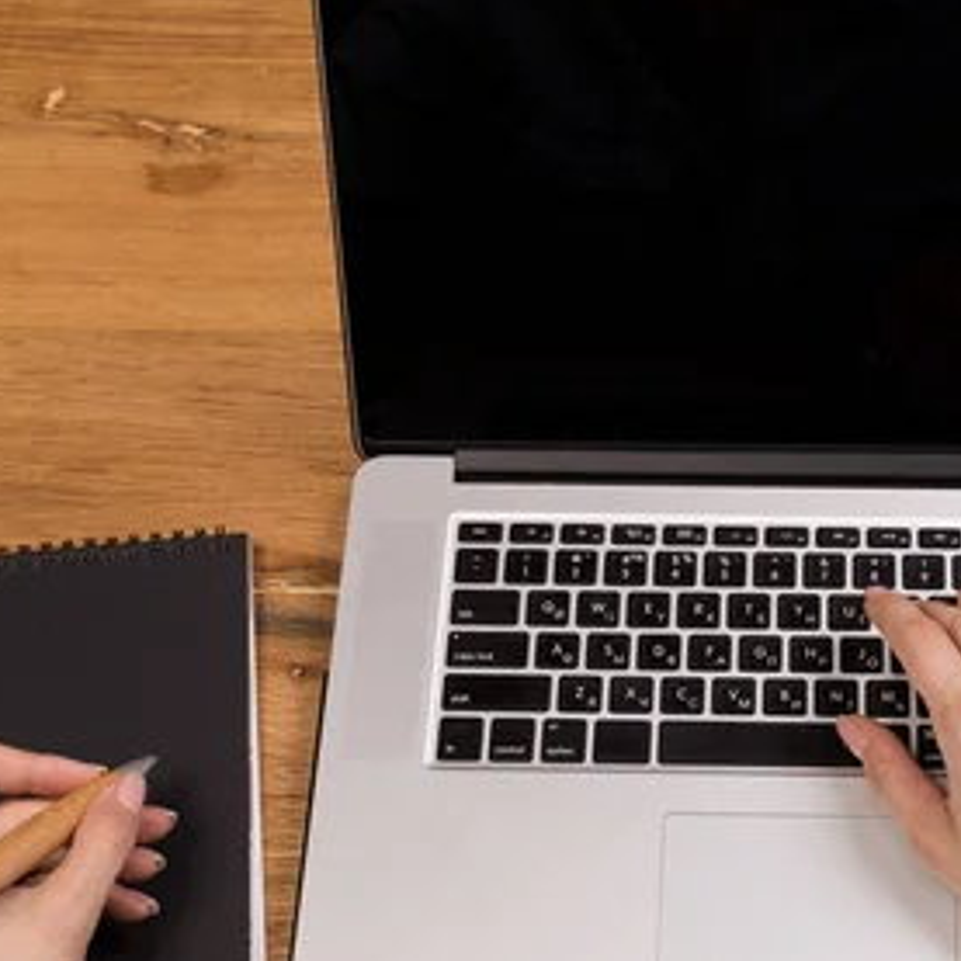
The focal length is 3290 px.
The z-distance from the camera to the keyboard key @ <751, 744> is 119.3 cm.
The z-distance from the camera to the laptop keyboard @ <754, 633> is 121.2 cm.
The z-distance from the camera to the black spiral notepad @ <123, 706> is 121.9 cm.
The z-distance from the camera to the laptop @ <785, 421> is 124.0 cm.
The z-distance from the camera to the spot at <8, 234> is 133.8 cm.
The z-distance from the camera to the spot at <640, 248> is 120.2 cm.
